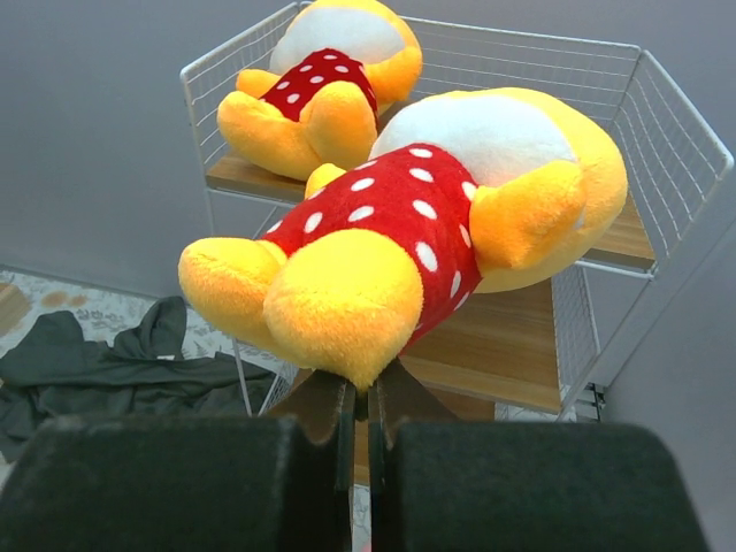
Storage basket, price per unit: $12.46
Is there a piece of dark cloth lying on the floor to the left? Yes, there is.
Pixel x=56, y=398 vs pixel x=469, y=125: is the first one farther from the camera? Return a boolean. true
Checking: how far is the yellow doll located at x=437, y=217 from my camera right now (mm)? 132 millimeters or so.
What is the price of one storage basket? One storage basket costs $12.46.
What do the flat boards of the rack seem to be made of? Wood, or something wood-like
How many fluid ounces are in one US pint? There are 16 US fluid ounces in one US pint.
Say how far pixel x=56, y=398 is from the yellow doll located at x=437, y=217. Measure in mm. Somewhere around 647 millimeters.
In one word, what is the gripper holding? Plushie
Tell me the distance from the viewpoint to pixel x=546, y=21. Measure in mm. Around 416 millimeters.
